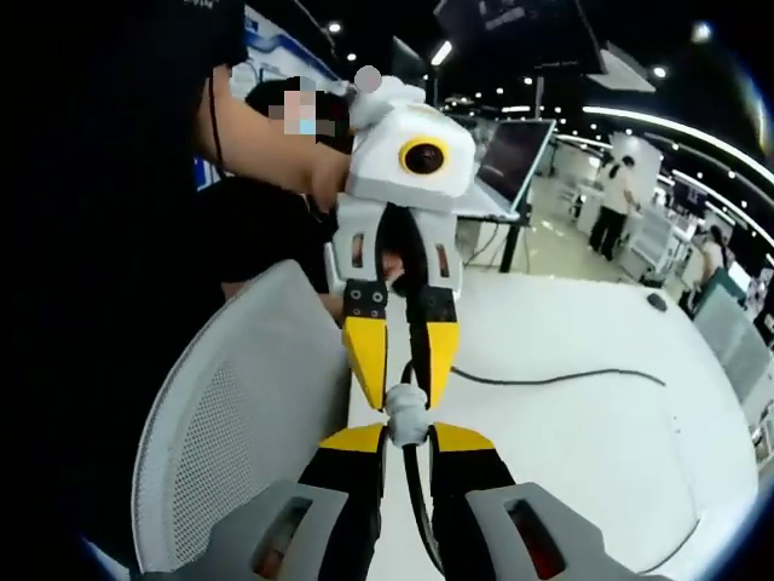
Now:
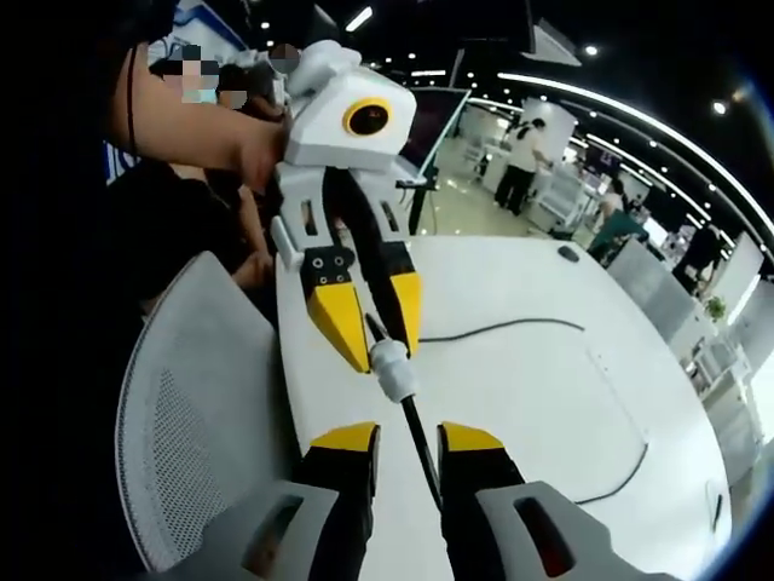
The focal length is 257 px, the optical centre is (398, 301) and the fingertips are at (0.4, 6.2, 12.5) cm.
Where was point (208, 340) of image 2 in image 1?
[278, 343]
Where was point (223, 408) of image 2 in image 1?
[278, 408]
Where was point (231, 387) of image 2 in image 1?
[292, 391]
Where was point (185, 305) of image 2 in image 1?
[257, 308]
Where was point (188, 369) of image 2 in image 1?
[250, 364]
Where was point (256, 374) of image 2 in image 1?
[323, 385]
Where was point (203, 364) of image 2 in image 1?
[268, 363]
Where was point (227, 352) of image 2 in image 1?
[296, 358]
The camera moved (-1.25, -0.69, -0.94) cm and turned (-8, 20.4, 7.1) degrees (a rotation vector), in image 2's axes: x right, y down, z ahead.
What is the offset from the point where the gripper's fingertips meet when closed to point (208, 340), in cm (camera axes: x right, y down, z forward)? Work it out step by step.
Same point in image 1: (278, 343)
Lens distortion: too large to triangulate
Depth by eye ~ 21.9 cm
Right of the camera ~ -20.5 cm
Down from the camera ~ 4.3 cm
From the fingertips = (right, down, depth) - fingertips = (-20.5, 4.3, 21.9) - (0.4, 6.2, 12.5) = (-20.9, -1.9, 9.4) cm
Between the fingers? no
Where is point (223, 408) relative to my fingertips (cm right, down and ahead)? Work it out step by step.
Same point in image 1: (278, 408)
Lens distortion: too large to triangulate
Depth by eye ~ 20.3 cm
Right of the camera ~ -18.2 cm
Down from the camera ~ 11.2 cm
From the fingertips = (right, down, depth) - fingertips = (-18.2, 11.2, 20.3) - (0.4, 6.2, 12.5) = (-18.6, 5.0, 7.8) cm
Between the fingers? no
